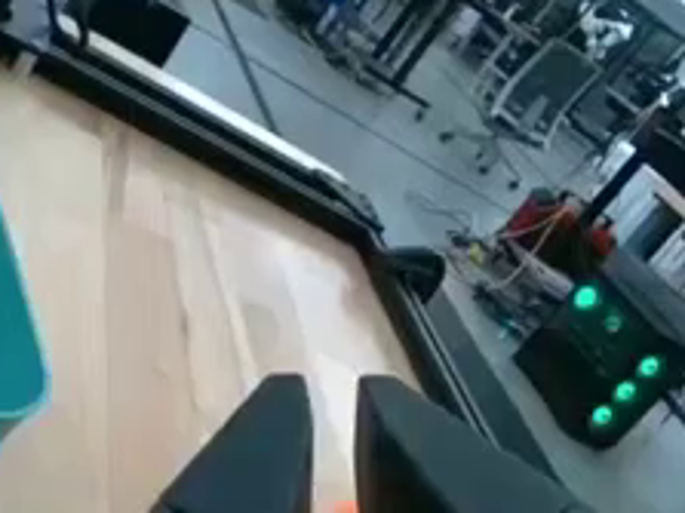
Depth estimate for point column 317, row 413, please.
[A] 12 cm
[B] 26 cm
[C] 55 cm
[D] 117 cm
[C]

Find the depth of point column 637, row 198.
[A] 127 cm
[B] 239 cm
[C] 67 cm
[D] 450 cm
[D]

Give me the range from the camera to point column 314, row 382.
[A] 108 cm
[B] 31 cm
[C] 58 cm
[C]

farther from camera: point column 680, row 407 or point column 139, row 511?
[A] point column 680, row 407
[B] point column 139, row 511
[A]

